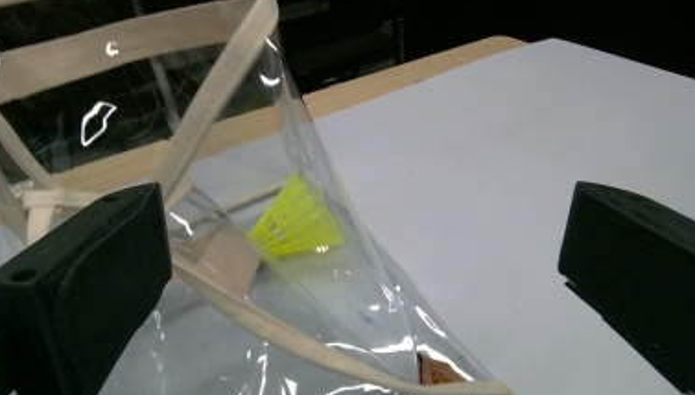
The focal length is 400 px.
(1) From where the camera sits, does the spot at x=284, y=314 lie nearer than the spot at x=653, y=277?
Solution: no
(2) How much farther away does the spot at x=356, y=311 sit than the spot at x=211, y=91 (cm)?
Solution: 11.8 centimeters
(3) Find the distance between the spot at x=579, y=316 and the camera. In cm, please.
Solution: 26.5 centimeters
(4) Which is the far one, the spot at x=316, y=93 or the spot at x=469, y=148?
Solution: the spot at x=316, y=93
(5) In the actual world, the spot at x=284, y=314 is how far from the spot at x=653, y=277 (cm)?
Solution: 21.8 centimeters
